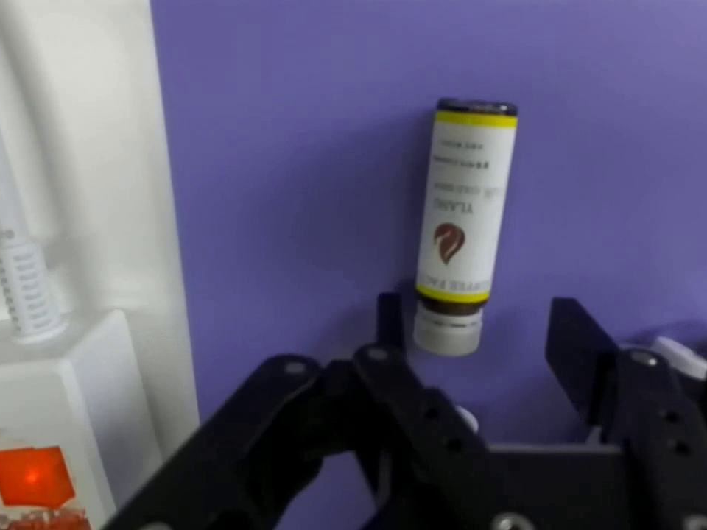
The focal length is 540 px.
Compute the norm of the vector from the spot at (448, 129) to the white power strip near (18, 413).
Around 146 mm.
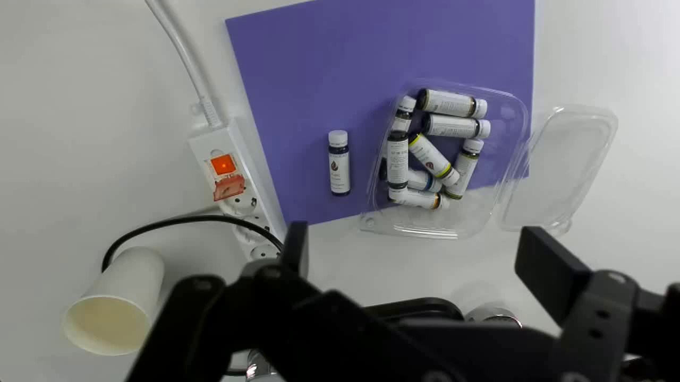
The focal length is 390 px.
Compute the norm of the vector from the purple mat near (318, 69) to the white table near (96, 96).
Around 234 mm.
